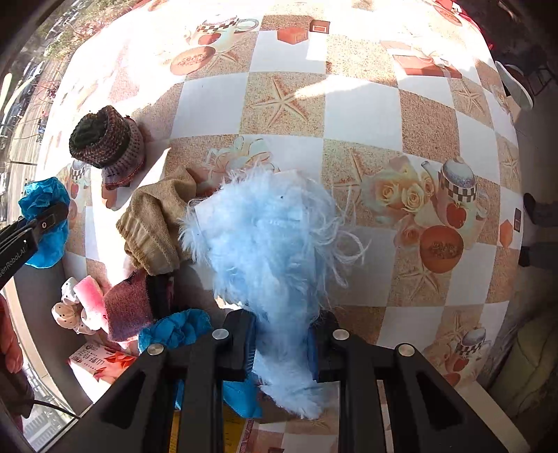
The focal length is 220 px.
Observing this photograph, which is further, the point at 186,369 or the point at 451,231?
the point at 451,231

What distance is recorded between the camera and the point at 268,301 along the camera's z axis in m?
0.083

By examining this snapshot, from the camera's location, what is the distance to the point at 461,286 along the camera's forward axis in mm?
145

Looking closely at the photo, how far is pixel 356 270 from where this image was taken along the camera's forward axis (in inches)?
6.00

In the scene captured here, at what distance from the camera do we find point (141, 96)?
15.4 cm

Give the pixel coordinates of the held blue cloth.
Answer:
(47, 248)

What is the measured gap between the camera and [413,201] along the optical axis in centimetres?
14.5

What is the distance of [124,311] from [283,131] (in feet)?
0.576

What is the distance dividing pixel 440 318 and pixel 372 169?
0.489ft

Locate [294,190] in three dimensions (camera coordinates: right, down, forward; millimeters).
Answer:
(5, -17, 77)

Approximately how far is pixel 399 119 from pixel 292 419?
30.4cm

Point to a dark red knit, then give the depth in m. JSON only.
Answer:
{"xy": [126, 307], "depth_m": 0.116}

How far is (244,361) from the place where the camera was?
6.8cm

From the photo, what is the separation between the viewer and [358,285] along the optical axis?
15.3cm

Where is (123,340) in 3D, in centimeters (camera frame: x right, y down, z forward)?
(-12.2, 7.9, 11.8)

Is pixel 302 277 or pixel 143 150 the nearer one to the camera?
pixel 302 277

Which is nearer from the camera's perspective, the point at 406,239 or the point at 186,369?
the point at 186,369

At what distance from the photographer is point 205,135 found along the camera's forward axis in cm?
15.3

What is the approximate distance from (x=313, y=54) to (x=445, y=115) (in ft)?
0.446

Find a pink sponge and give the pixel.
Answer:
(91, 296)
